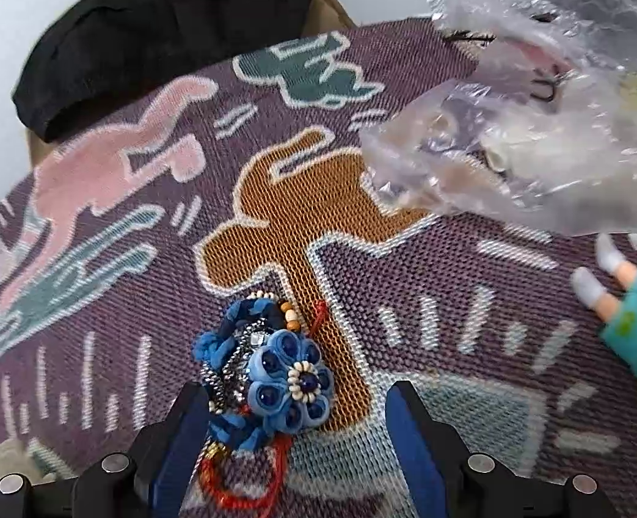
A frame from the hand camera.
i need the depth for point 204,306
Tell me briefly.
Looks like 186 mm.
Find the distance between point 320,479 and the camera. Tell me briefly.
125 mm from the camera.
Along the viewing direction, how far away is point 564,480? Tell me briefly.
Depth: 100 mm.
